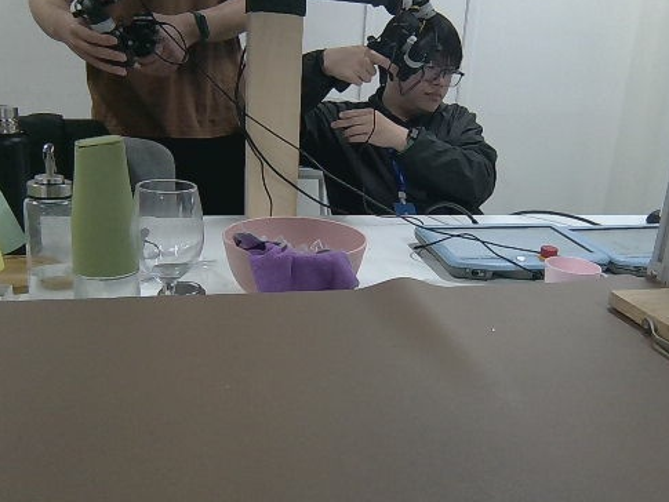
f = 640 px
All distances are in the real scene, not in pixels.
From the spot at pixel (x=544, y=124) to the spot at pixel (x=235, y=46) it is 178 cm.
Checking the spot at pixel (x=235, y=46) against the spot at pixel (x=211, y=349), the one with less depth is the spot at pixel (x=211, y=349).
Relative to the camera, the spot at pixel (x=437, y=400) sits at a depth of 47 cm.
Relative to the camera, the spot at pixel (x=544, y=124) sits at a depth of 281 cm.
Looking through the camera, the spot at pixel (x=546, y=171) is about 289 cm away.
From the viewpoint of this photo, the spot at pixel (x=276, y=206) is 124 cm away.
